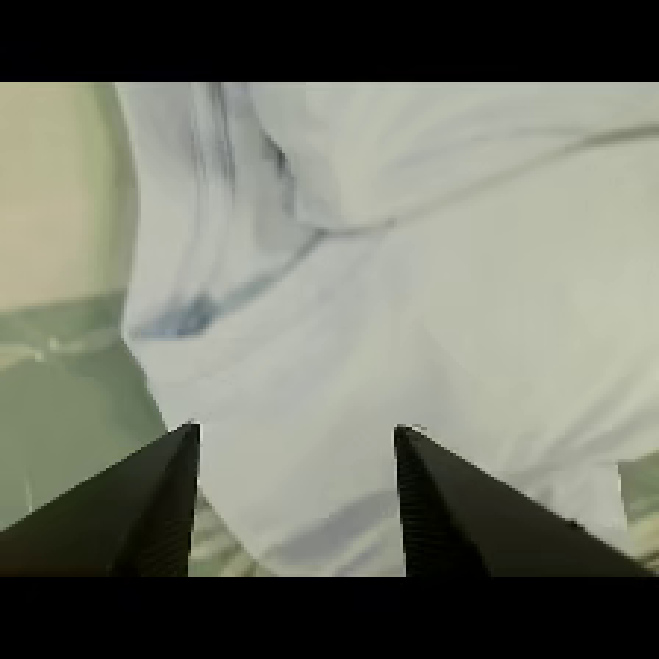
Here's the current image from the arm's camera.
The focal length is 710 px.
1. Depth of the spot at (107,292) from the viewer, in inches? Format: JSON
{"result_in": 9.6}
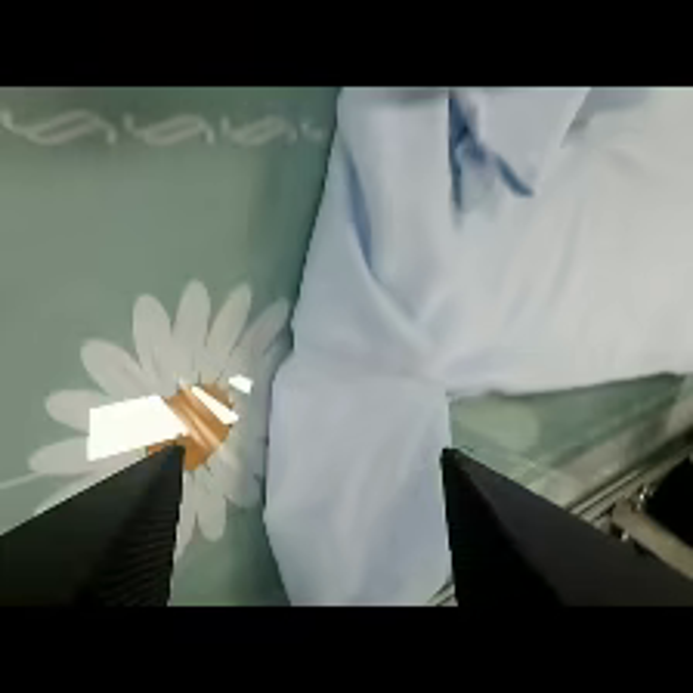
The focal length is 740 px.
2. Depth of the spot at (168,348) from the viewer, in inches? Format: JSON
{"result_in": 9.9}
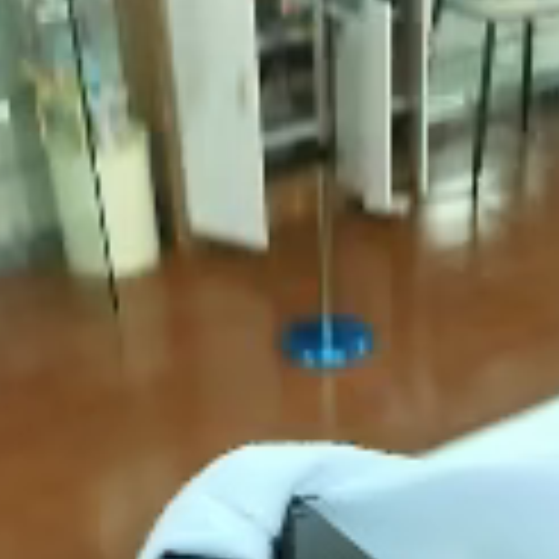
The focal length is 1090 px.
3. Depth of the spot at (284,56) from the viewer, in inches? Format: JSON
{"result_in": 121.6}
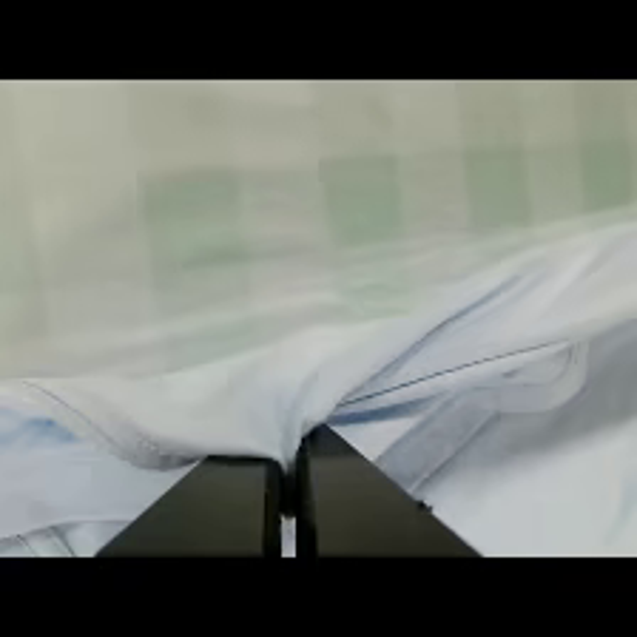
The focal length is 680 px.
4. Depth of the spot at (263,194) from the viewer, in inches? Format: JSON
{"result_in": 10.6}
